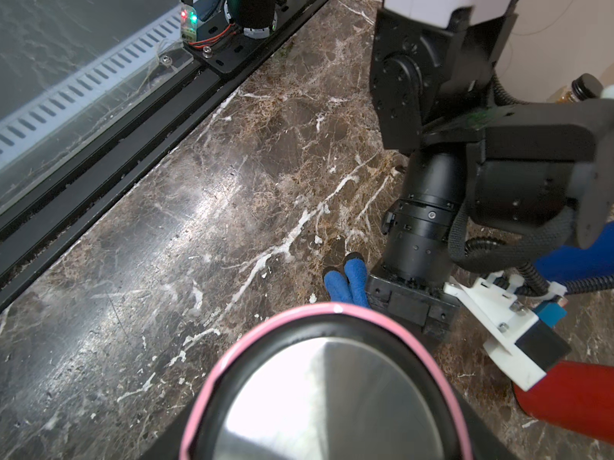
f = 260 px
The spot at (565, 37) closer than the spot at (47, 414)? Return a boolean.
Answer:
false
What's the camera depth reading for the spot at (602, 352)? (Unit: cm) Reply in plain English.
Answer:
The estimated depth of the spot at (602, 352) from the camera is 33.5 cm.
From the camera's point of view, which is nearer: the spot at (164, 441) or the spot at (255, 128)? Reply in plain English.
Answer:
Checking the spot at (164, 441) against the spot at (255, 128), the one with less depth is the spot at (164, 441).
Looking at this photo, what's the depth of the spot at (316, 181)? (Unit: cm) Reply in plain English.
Answer:
The distance from the camera to the spot at (316, 181) is 32.7 cm.
Can you tell if the spot at (32, 142) is more than 10 cm away from the camera? Return a boolean.
Answer:
true
Measure the straight-line distance from the spot at (565, 37) to the spot at (47, 414). (Unit: cm) Reply in plain English.
Answer:
The actual distance between the spot at (565, 37) and the spot at (47, 414) is close to 81.5 cm.
